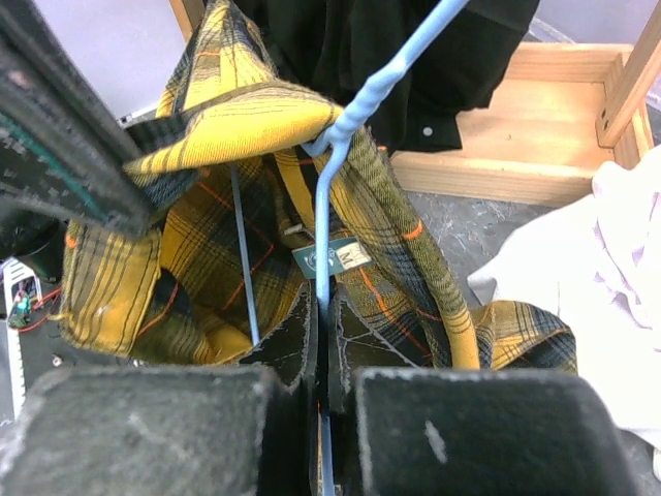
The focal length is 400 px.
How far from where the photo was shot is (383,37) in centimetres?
32.9

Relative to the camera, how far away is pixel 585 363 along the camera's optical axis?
33.0cm

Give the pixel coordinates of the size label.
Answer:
[331,255]

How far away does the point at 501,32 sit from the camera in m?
0.315

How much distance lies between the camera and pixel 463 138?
0.523 metres

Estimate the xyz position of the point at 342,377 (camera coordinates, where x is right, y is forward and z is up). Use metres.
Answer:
(0.002, 0.070, -0.022)

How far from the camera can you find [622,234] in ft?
1.159

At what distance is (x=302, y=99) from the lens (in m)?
0.107

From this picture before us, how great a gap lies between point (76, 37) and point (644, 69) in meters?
0.736

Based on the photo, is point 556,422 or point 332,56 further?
point 332,56

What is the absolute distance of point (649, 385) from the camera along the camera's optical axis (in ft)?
1.009

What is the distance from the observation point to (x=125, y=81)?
0.673 m

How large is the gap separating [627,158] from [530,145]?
104 mm

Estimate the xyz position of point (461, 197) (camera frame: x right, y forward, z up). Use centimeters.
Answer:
(15.7, 48.3, 6.2)

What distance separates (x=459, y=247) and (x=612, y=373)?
18.3 cm

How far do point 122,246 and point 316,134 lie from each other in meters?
0.059

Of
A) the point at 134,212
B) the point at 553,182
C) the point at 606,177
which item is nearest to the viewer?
the point at 134,212

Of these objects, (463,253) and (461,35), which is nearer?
(461,35)
